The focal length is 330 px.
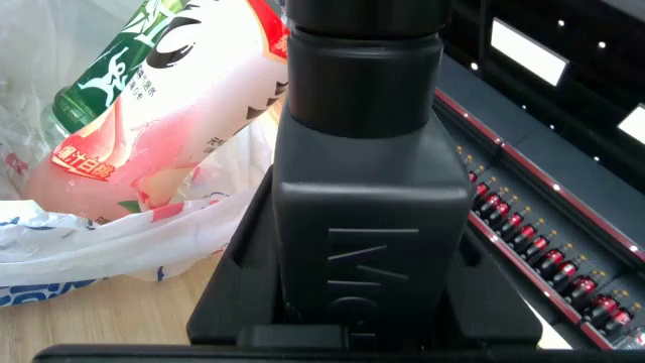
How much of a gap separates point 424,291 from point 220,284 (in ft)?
0.15

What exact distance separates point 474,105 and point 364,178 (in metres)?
2.57

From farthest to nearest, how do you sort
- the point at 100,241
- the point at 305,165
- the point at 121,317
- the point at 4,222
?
the point at 121,317 → the point at 100,241 → the point at 4,222 → the point at 305,165

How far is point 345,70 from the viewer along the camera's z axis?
60mm

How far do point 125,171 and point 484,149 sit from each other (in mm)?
2323

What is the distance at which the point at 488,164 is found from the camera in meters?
2.11

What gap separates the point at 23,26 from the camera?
0.25 m

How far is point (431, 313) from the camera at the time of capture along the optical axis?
75 millimetres

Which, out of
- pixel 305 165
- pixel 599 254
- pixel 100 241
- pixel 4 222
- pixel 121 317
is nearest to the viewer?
pixel 305 165

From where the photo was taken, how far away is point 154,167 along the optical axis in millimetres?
179

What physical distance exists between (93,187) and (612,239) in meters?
2.20

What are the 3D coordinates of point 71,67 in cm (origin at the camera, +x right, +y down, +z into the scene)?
(-21.3, -9.8, 27.6)

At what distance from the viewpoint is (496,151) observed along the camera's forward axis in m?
2.08

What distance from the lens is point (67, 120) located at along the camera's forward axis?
0.24 m

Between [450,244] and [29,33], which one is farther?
[29,33]

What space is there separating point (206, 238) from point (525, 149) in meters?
2.34

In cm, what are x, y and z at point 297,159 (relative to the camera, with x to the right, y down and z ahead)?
(-0.5, -0.4, 6.2)

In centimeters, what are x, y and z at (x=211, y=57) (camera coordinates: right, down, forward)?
(-5.5, -6.1, 16.1)

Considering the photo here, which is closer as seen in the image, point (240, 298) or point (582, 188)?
point (240, 298)

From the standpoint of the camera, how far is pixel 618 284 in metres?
1.64

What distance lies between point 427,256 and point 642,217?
2424 mm

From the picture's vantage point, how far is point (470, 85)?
243.2cm
